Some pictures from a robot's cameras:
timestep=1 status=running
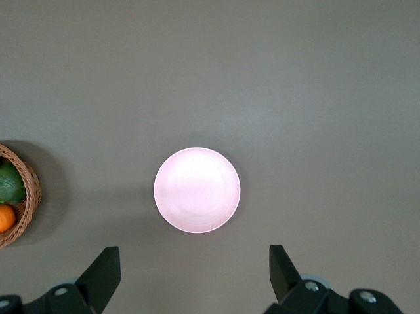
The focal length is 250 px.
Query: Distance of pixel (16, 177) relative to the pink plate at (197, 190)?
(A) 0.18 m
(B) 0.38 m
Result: (B) 0.38 m
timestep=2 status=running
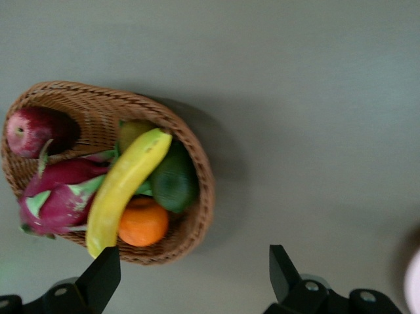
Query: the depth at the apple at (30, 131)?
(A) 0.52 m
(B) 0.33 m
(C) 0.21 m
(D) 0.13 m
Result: (B) 0.33 m
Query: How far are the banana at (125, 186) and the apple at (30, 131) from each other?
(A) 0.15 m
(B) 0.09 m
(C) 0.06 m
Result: (A) 0.15 m
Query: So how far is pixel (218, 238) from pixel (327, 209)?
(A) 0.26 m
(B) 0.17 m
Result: (B) 0.17 m
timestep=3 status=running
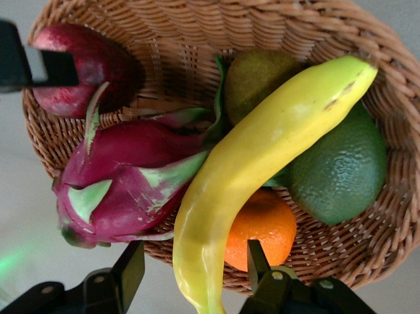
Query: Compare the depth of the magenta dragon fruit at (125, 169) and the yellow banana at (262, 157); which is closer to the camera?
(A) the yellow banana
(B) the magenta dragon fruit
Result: (A) the yellow banana
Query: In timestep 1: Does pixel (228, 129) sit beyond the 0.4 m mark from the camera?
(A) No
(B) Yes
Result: (B) Yes
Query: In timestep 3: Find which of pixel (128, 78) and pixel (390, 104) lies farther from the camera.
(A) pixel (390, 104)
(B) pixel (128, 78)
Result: (B) pixel (128, 78)
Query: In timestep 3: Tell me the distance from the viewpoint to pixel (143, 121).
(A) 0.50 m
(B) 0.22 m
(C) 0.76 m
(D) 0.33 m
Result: (B) 0.22 m
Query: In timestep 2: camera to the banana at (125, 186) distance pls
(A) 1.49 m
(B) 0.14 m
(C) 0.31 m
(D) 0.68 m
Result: (C) 0.31 m
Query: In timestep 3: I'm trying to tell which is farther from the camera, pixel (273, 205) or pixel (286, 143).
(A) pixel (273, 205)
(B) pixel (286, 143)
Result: (A) pixel (273, 205)
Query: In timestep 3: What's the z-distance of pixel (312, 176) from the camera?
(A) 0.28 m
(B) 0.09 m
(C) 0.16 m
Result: (C) 0.16 m
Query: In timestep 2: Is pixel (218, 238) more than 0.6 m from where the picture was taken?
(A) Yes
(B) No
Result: (B) No
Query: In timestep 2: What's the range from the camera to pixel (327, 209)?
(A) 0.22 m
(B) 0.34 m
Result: (B) 0.34 m
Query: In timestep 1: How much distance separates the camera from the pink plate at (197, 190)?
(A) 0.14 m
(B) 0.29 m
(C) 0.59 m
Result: (C) 0.59 m
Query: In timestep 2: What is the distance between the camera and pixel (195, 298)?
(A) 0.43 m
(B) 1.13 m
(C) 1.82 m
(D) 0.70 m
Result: (A) 0.43 m
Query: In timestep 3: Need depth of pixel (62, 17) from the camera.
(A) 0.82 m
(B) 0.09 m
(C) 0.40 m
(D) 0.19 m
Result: (D) 0.19 m
